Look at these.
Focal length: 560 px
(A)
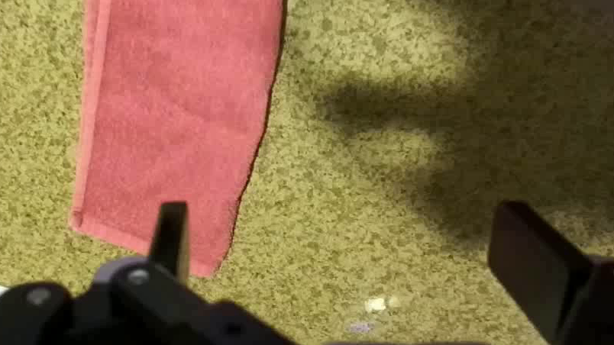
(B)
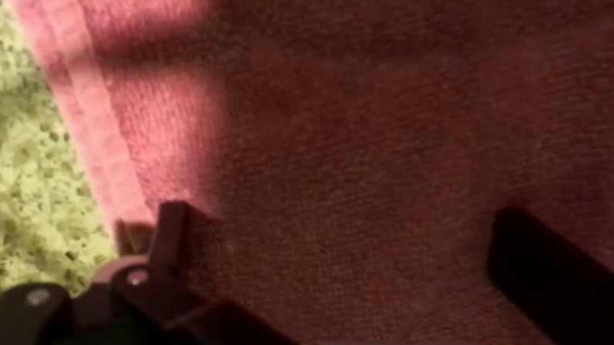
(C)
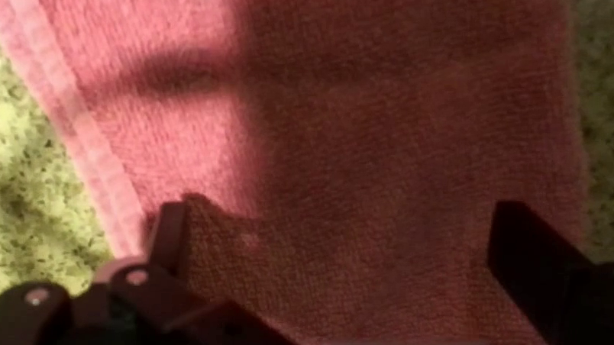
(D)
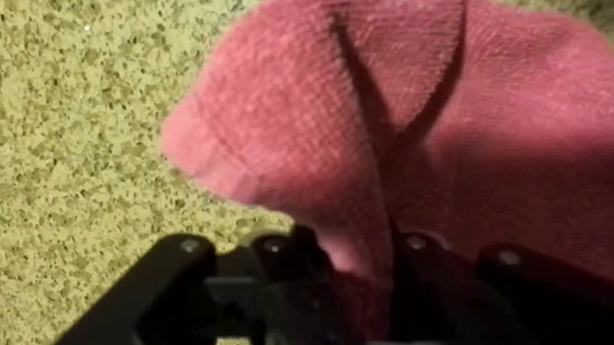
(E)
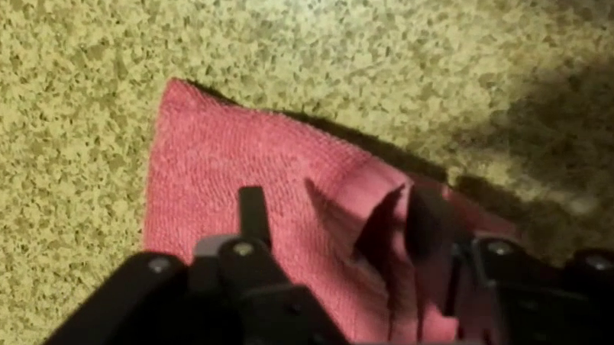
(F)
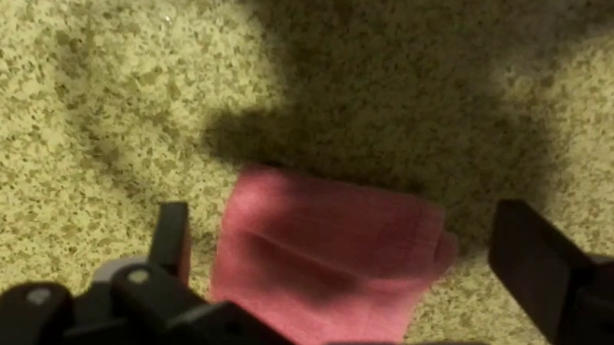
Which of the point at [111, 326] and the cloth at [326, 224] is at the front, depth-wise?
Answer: The point at [111, 326] is closer.
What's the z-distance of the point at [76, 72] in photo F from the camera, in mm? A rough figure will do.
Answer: About 286 mm.
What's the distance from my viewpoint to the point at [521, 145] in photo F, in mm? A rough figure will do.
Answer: Estimated at 346 mm.
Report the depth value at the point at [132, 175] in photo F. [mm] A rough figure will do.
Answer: I'd say 318 mm.
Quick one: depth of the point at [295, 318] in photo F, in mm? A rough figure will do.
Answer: Somewhere near 347 mm.
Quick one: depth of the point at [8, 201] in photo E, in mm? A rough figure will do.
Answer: The point at [8, 201] in photo E sits about 291 mm away.
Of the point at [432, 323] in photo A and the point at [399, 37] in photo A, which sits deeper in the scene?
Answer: The farther one is the point at [432, 323] in photo A.
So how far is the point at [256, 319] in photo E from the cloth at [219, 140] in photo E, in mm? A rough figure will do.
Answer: Roughly 123 mm.
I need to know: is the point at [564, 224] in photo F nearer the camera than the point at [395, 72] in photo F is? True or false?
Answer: False
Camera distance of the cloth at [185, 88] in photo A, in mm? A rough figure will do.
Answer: That's 433 mm.
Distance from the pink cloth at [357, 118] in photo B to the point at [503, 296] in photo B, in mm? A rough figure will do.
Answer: About 68 mm apart.
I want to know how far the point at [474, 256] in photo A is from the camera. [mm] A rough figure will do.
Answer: Roughly 488 mm.
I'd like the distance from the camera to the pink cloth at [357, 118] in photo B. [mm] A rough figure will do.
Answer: That's 151 mm.
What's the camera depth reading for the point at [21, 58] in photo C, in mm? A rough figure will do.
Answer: Roughly 153 mm.
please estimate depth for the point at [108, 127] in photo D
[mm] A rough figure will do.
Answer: 263 mm, roughly.
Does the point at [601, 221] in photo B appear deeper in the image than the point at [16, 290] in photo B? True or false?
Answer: True
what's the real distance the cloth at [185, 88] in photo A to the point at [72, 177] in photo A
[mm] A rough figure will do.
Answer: Around 138 mm, point to point.
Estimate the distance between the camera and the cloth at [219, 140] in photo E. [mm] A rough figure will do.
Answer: Estimated at 210 mm.
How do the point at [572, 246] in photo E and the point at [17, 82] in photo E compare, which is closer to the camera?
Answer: The closer one is the point at [572, 246] in photo E.
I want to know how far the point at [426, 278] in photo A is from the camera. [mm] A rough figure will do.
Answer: I'd estimate 500 mm.
